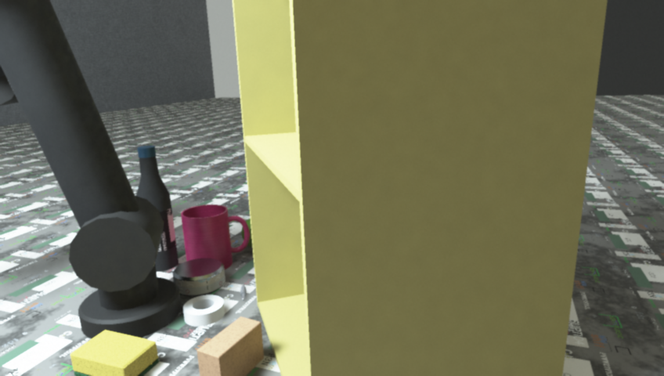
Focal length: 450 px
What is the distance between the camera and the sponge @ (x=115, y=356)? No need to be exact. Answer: 549 mm.
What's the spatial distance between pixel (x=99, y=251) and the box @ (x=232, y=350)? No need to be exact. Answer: 233 mm.
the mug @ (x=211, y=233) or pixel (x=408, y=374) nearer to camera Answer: Pixel (x=408, y=374).
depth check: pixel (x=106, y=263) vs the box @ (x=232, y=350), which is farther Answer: Pixel (x=106, y=263).
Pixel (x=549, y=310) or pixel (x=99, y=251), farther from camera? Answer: Pixel (x=99, y=251).
